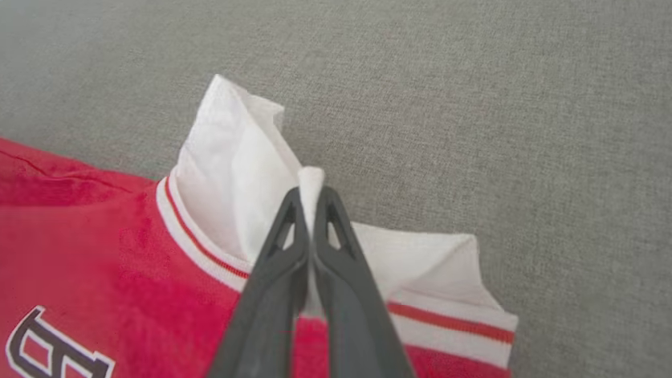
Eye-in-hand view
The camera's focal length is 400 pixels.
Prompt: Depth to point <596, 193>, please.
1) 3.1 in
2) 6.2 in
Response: 2

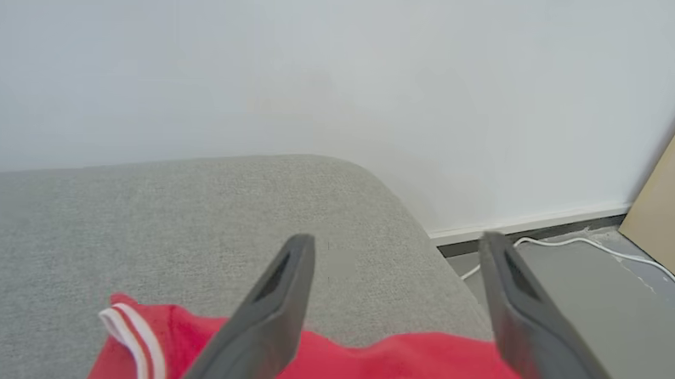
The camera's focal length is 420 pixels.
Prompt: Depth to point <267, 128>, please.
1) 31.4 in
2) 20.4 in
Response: 2

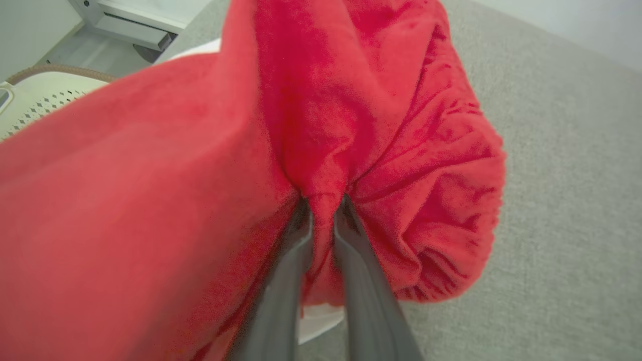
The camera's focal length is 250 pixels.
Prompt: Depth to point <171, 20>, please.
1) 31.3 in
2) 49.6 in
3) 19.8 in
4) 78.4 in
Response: 3

